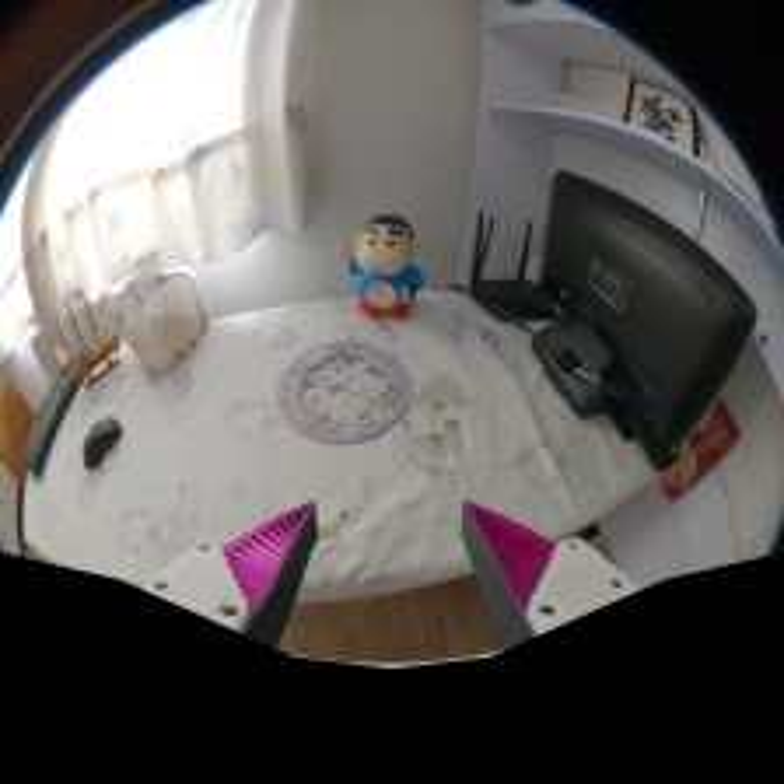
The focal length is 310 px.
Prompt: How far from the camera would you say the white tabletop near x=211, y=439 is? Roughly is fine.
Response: 420 millimeters

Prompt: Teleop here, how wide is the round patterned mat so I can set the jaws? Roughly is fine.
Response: 226 millimeters

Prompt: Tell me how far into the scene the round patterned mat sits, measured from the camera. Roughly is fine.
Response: 512 millimeters

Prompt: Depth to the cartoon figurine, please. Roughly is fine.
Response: 525 millimeters

